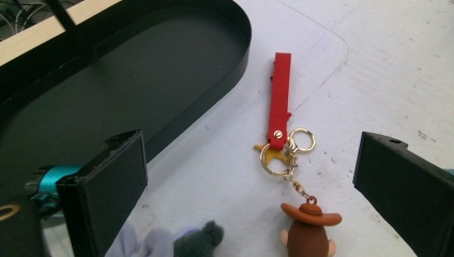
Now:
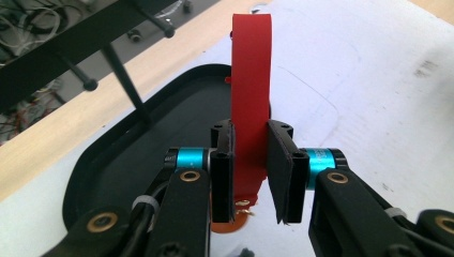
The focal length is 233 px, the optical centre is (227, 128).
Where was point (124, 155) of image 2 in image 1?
[52, 95]
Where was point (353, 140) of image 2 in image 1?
[371, 77]
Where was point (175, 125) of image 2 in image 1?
[125, 60]
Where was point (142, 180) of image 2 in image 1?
[71, 125]
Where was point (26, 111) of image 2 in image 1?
hidden
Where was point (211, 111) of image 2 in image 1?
[175, 44]
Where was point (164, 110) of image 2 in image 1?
[113, 43]
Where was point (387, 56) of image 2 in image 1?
out of view
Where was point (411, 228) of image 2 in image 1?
on the gripper
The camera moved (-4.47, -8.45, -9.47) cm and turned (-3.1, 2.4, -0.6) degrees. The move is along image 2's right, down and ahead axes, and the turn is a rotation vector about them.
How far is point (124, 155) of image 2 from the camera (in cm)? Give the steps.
Match in image 1: (52, 95)
Lens distortion: small
With the camera's turn undone = (52, 95) rotated by (3.1, -2.4, 0.6) degrees = (35, 79)
Disparity in x = 35 - 124 = -89 px
Pixels from centre = 35 - 227 = -192 px
Depth = (focal length * move right - pixels from centre * move ahead) / disparity = (233 * (-4.47) - (-192) * (-9.47)) / (-89) = (-1041.51 - 1818.24) / (-89) = -2859.75 / (-89) = 32.1 cm
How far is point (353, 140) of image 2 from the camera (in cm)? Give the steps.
Match in image 1: (371, 77)
Lens distortion: small
With the camera's turn undone = (371, 77) rotated by (3.1, -2.4, 0.6) degrees = (360, 67)
Disparity in y = 67 - 140 = -73 px
Pixels from centre = 67 - 128 = -61 px
Depth = (focal length * move down - pixels from centre * move ahead) / disparity = (233 * (-8.45) - (-61) * (-9.47)) / (-73) = (-1968.85 - 577.67) / (-73) = -2546.52 / (-73) = 34.9 cm
